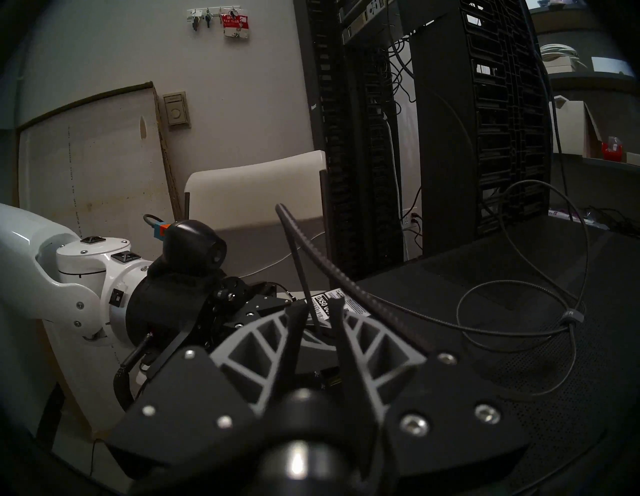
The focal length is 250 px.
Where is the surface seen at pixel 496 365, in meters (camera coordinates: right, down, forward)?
(0.139, 0.095, 0.163)

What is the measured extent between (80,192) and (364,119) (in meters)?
1.10

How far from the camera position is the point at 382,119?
3.338 ft

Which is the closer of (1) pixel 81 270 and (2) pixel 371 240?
(1) pixel 81 270

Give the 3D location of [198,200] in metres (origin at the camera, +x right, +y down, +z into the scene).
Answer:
(-0.383, -0.137, 0.767)

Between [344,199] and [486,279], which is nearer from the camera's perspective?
[486,279]

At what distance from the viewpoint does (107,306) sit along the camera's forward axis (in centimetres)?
17.7

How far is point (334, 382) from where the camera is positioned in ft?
0.58

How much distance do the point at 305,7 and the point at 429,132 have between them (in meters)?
0.81

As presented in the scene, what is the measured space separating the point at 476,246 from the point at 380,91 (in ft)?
2.95

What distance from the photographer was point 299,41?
92.3 cm

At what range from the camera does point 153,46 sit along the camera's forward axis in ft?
2.44

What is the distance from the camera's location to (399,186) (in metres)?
1.15

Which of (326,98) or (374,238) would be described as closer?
(326,98)

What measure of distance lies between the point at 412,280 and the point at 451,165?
0.851ft

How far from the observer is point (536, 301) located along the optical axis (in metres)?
0.22

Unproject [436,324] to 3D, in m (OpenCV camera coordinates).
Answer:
(0.114, 0.079, 0.221)

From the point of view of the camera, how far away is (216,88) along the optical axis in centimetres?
87.2

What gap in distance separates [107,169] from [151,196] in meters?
0.18

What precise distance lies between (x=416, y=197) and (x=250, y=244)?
0.87m

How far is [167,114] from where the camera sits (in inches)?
32.42

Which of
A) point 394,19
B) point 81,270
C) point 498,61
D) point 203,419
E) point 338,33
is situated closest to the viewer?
point 203,419

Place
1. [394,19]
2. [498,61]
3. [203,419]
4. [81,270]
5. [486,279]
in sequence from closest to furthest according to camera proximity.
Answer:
[203,419]
[81,270]
[486,279]
[498,61]
[394,19]
